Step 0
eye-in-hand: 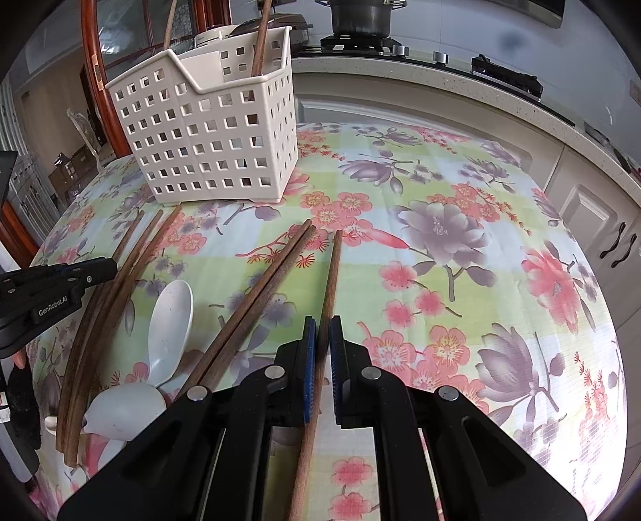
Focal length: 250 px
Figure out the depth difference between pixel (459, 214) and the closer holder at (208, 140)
3.4 centimetres

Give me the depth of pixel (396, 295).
14.4 centimetres

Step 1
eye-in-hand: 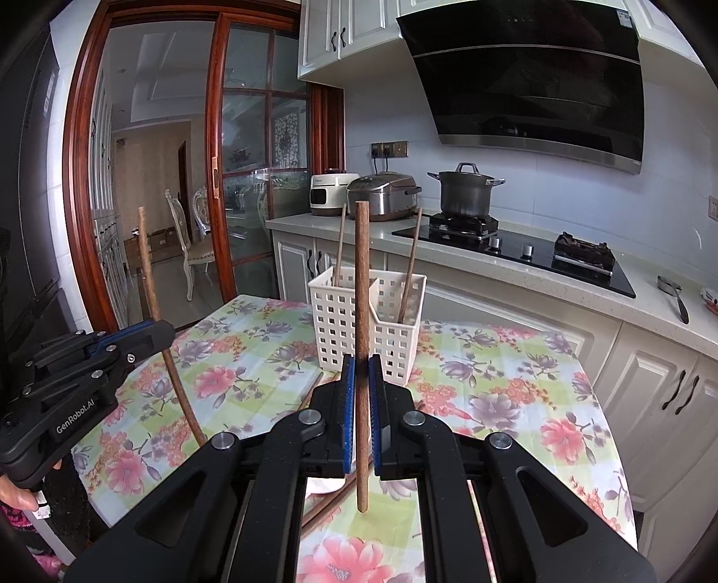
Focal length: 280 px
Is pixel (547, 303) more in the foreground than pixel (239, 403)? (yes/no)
no

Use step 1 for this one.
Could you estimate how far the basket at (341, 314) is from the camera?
37.0 centimetres

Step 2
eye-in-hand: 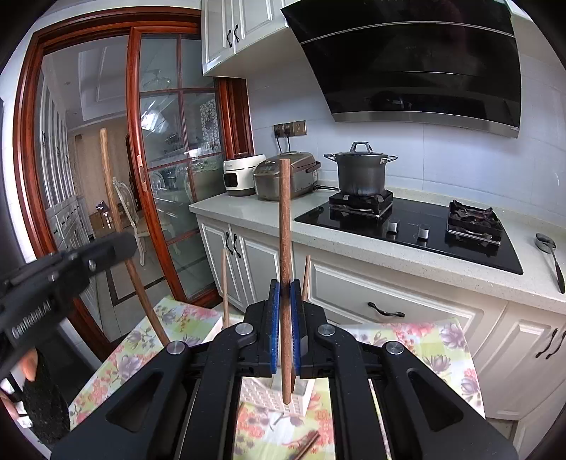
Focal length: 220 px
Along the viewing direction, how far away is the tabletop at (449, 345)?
31.6 centimetres

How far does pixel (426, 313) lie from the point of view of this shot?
50.5 centimetres

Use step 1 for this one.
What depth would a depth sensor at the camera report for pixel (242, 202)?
138.7 centimetres

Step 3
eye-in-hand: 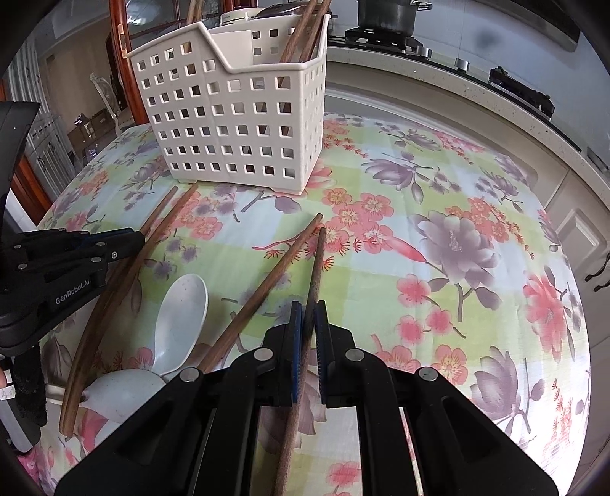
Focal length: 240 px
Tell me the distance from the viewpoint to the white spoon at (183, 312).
11.3 centimetres

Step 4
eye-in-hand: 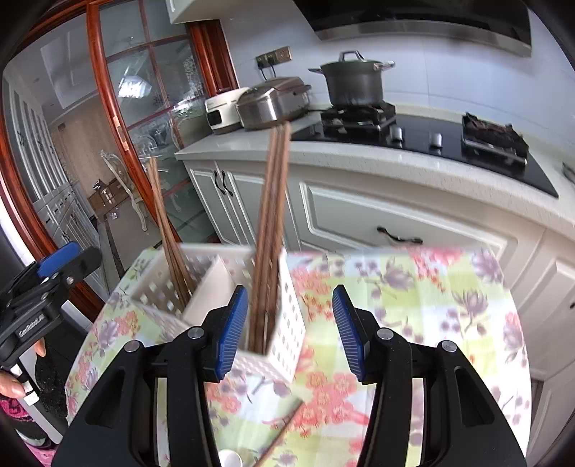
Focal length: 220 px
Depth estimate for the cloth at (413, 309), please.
25.5 centimetres

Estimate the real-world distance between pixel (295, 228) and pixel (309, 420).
67.7 centimetres

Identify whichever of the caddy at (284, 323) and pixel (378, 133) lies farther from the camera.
pixel (378, 133)

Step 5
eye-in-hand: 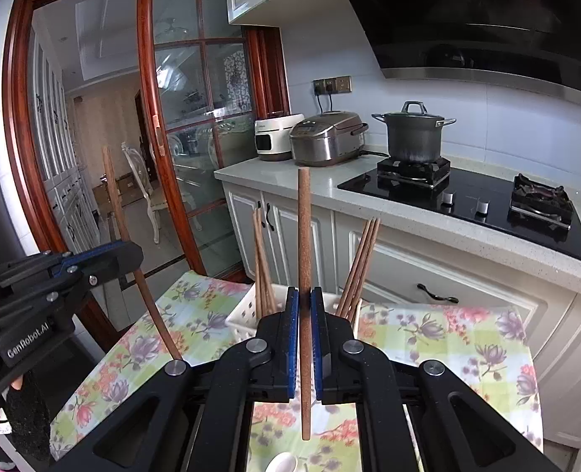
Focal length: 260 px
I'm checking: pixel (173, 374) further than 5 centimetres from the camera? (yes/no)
yes

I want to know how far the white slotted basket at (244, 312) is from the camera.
32.3 centimetres

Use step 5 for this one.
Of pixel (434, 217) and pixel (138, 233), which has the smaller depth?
pixel (434, 217)

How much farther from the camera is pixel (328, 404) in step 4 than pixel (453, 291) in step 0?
4.8 centimetres

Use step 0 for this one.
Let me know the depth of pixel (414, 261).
16.0 centimetres

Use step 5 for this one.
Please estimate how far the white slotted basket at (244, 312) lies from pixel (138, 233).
317.4 centimetres

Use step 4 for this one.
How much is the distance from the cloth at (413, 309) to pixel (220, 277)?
24.8 centimetres

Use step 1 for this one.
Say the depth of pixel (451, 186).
87.1 centimetres

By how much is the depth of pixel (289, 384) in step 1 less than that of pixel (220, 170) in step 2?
115.1 centimetres

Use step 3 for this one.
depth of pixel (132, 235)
14.5 centimetres

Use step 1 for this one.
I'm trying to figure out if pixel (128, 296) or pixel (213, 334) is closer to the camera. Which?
pixel (213, 334)

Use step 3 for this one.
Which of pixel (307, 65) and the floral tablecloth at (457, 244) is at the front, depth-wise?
pixel (307, 65)

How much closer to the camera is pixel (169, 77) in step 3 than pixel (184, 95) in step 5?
107.1 centimetres

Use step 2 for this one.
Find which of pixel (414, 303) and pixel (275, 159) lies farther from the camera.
pixel (275, 159)

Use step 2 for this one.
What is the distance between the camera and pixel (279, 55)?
91.7 centimetres

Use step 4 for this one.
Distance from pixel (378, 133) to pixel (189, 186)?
125.9 centimetres

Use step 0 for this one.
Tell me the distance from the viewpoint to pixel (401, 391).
6.8 centimetres

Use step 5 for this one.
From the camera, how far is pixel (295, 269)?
113.5 centimetres

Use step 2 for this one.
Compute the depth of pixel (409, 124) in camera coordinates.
79.6 centimetres

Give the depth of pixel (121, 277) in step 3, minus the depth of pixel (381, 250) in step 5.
-56.5 centimetres

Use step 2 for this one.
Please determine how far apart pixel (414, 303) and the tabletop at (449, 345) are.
21.1 centimetres

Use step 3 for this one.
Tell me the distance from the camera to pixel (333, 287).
14.2 centimetres

